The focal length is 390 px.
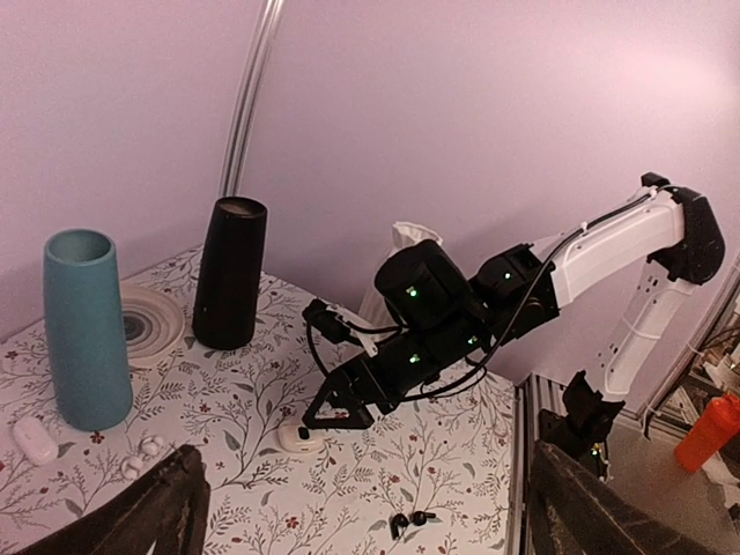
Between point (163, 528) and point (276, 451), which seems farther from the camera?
point (276, 451)

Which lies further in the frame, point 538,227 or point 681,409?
point 681,409

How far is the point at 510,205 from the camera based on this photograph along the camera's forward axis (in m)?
0.648

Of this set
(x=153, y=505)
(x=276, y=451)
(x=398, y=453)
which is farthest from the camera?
(x=398, y=453)

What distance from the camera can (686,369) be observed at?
0.608 metres

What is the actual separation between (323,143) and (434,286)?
1.576 ft

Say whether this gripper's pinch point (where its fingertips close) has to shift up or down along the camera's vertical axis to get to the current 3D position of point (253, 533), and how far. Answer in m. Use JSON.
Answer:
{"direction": "down", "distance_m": 0.207}

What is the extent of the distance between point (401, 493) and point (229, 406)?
0.239m

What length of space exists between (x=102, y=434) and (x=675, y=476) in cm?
93.6

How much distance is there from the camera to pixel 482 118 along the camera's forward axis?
616 millimetres

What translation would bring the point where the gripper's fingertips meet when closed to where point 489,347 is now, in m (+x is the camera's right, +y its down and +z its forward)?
(0.122, 0.023, 0.279)

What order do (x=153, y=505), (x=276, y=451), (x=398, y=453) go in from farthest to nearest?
(x=398, y=453) → (x=276, y=451) → (x=153, y=505)

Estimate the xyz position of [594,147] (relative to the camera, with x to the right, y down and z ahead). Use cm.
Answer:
(38.4, -20.9, 56.5)

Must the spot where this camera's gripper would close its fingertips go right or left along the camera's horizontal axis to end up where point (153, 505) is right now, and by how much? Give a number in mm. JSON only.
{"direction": "left", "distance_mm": 45}

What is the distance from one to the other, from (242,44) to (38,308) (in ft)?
1.923

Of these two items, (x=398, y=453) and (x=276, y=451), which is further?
(x=398, y=453)

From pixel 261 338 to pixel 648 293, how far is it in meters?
0.557

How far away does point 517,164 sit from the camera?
0.622 metres

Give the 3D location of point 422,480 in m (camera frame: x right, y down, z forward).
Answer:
(0.071, 0.261, 0.445)

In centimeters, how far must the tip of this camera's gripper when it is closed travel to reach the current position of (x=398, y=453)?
42.7

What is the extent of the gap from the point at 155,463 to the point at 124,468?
0.122 feet

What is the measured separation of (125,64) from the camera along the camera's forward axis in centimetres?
43.5

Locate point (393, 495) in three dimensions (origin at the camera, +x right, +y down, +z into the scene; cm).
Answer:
(3.2, 26.3, 41.4)

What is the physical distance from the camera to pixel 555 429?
1.784 ft

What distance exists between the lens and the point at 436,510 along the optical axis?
40.7cm

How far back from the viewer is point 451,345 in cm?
37.1

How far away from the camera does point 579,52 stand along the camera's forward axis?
1.706 ft
